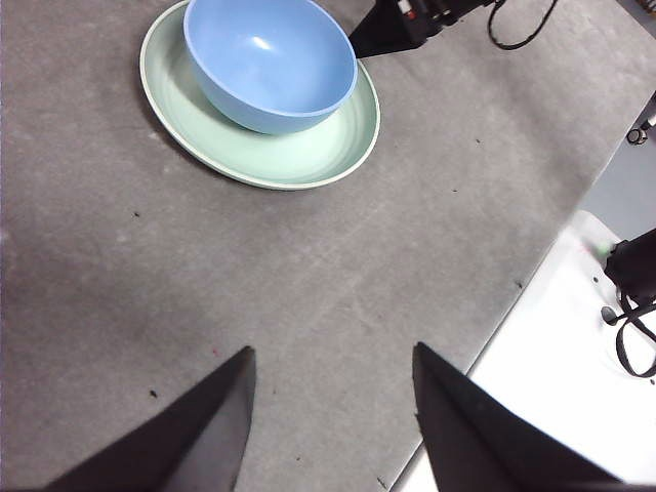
**Question:** is the blue bowl seen at (274, 66) close enough for the fingertips if they can only reach 50 centimeters? True or false?
**Answer:** True.

**Question:** Quick question: if the gripper goes left, does it move toward the green plate seen at (313, 158)? True or false?
**Answer:** True.

**Question:** Compared to the blue bowl seen at (274, 66), is the green plate seen at (313, 158) down or up on screen?
**Answer:** Down.

